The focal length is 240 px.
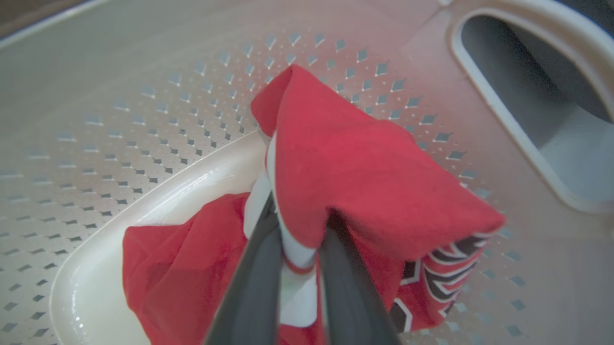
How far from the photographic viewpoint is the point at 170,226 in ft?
0.574

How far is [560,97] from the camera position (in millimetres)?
271

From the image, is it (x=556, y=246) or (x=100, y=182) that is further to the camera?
(x=100, y=182)

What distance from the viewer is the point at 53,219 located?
0.122m

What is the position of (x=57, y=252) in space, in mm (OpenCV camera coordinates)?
(-162, 57, 143)

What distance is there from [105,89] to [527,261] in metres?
0.205

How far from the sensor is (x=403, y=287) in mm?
123

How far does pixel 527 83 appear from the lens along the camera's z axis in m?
0.285

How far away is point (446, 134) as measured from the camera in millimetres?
119

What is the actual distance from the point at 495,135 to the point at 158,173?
198mm

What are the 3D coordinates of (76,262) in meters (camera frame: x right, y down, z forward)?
(-0.165, 0.070, 0.158)

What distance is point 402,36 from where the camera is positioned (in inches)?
4.00

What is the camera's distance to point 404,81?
0.387 ft

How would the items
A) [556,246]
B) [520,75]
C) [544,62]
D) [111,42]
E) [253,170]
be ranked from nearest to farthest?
[111,42]
[556,246]
[253,170]
[544,62]
[520,75]

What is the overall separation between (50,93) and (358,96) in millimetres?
138

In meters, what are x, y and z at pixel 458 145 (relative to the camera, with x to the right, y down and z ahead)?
(0.077, -0.010, 0.118)

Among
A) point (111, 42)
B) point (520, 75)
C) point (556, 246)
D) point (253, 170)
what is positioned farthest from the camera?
point (520, 75)

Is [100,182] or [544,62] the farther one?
[544,62]

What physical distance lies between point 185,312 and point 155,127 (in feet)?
0.376

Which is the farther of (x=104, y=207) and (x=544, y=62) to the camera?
(x=544, y=62)

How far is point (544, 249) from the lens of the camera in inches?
4.09

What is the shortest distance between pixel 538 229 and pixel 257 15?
16.0cm

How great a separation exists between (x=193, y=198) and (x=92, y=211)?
6.3 cm
